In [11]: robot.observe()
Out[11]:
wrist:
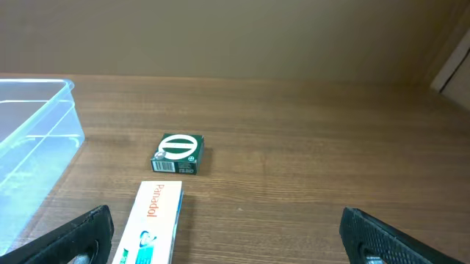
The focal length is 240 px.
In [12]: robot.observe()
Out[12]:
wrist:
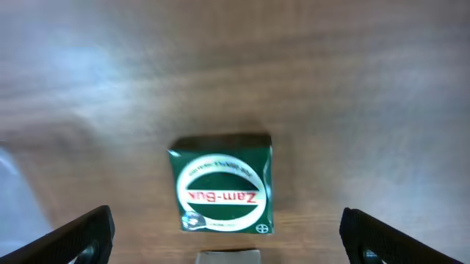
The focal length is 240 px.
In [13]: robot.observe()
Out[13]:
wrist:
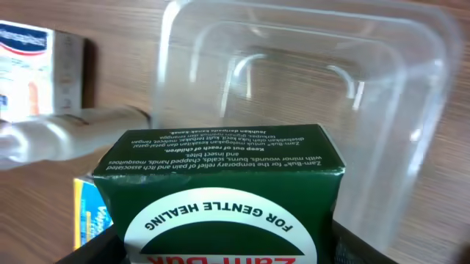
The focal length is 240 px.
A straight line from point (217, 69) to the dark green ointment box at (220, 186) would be 7.1 inches long.
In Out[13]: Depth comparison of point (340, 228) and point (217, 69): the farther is point (217, 69).
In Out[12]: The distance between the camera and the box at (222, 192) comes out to 5.9 inches.
